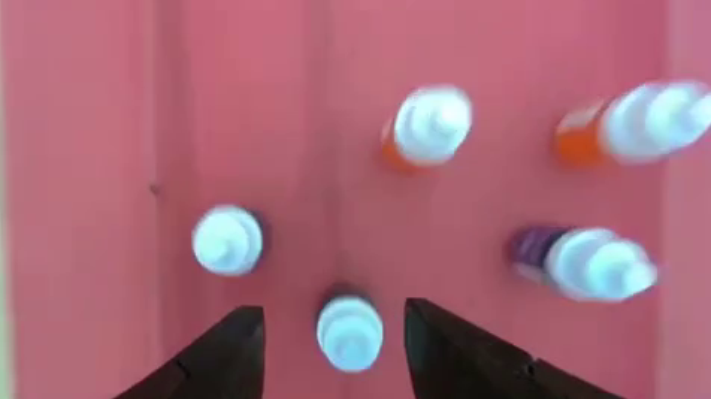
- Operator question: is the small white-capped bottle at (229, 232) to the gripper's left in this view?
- Yes
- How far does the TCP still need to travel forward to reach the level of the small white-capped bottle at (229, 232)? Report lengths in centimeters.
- I'd say 2.6cm.
